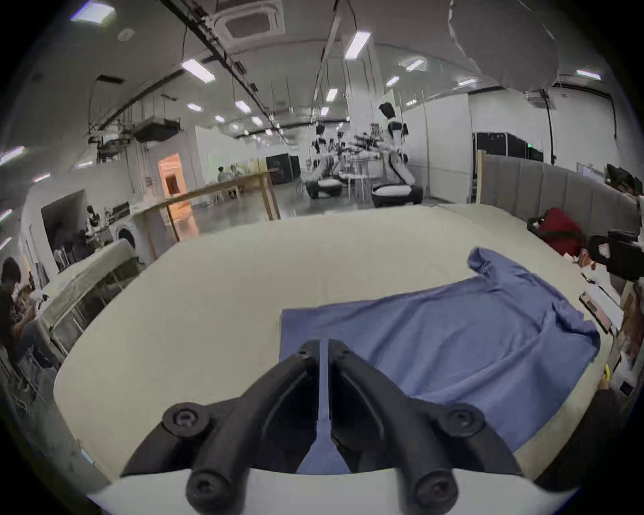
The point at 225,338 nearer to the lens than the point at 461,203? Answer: yes
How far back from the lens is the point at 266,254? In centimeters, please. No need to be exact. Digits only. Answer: 63
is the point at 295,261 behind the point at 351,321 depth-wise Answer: yes
